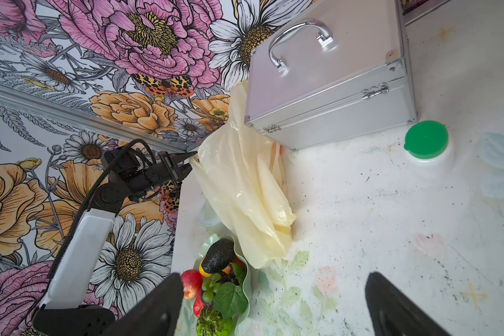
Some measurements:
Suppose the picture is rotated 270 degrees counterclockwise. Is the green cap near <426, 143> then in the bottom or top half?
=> bottom
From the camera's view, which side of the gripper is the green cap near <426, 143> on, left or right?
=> right
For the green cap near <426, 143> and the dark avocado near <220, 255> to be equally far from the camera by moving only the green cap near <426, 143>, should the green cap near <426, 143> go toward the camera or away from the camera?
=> away from the camera
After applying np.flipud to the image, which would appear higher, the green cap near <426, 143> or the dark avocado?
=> the dark avocado
